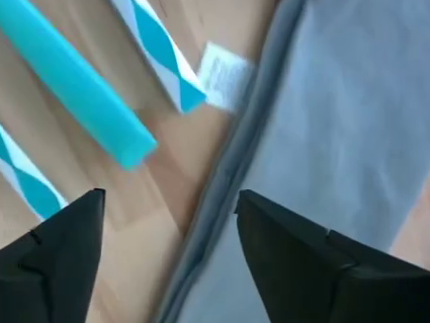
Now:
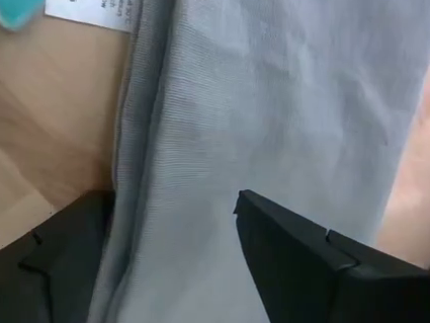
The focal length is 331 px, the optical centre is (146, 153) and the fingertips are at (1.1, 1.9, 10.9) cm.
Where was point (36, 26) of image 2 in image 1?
[196, 114]
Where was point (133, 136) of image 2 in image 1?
[222, 180]
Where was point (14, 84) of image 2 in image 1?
[173, 144]
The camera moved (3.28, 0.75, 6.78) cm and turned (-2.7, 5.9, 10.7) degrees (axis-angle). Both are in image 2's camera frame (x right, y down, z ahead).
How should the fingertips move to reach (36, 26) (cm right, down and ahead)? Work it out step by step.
Match in image 1: (196, 114)
Lens distortion: small
Without the rotation = (196, 114) rotated by (2.7, -5.9, -10.7) degrees = (152, 93)
Disparity in x = 152 - 36 = 116 px
Pixels from centre = 152 - 146 = 6 px
Depth = (focal length × move right - pixels from centre × move ahead) / disparity = (331 × 3.28 - 6 × 6.78) / 116 = (1085.68 - 40.68) / 116 = 1045 / 116 = 9.0 cm
Right of the camera = (x - centre x) × depth / focal length = (36 - 146) × 9.0 / 331 = -3.0 cm
Down from the camera = (y - centre y) × depth / focal length = (26 - 153) × 9.0 / 331 = -3.5 cm
From the fingertips = (right, down, depth) - fingertips = (-3.0, -3.5, 9.0) - (1.1, 1.9, 10.9) = (-4.1, -5.4, -1.9) cm
Would the fingertips close on that exact spot? no
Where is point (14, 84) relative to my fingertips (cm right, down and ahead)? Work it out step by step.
Match in image 1: (173, 144)
Lens distortion: small
Without the rotation = (173, 144) rotated by (2.7, -5.9, -10.7) degrees = (135, 127)
Disparity in x = 135 - 14 = 121 px
Pixels from centre = 135 - 146 = -11 px
Depth = (focal length × move right - pixels from centre × move ahead) / disparity = (331 × 3.28 - (-11) × 6.78) / 121 = (1085.68 - (-74.58)) / 121 = 1160.26 / 121 = 9.6 cm
Right of the camera = (x - centre x) × depth / focal length = (14 - 146) × 9.6 / 331 = -3.8 cm
Down from the camera = (y - centre y) × depth / focal length = (84 - 153) × 9.6 / 331 = -2.0 cm
From the fingertips = (right, down, depth) - fingertips = (-3.8, -2.0, 9.6) - (1.1, 1.9, 10.9) = (-4.9, -3.9, -1.3) cm
Would the fingertips close on that exact spot? no
